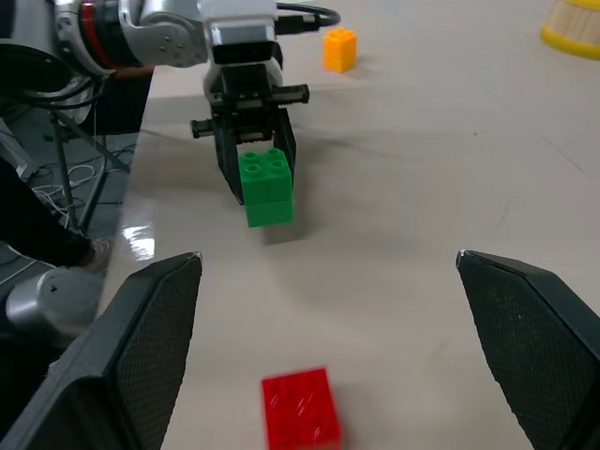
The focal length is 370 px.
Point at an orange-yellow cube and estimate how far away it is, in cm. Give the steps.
Pixel: (338, 51)
Opposite edges: (340, 26), (340, 72)
Size in pixels = 72 - 26 = 46 px
Physical size ≈ 5.5 cm
Distance from the camera = focal length × physical size / size in pixels = 370 × 5.5 / 46 = 44.2 cm
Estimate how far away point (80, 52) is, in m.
0.310
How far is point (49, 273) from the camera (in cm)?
35.6
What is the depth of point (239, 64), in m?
0.278
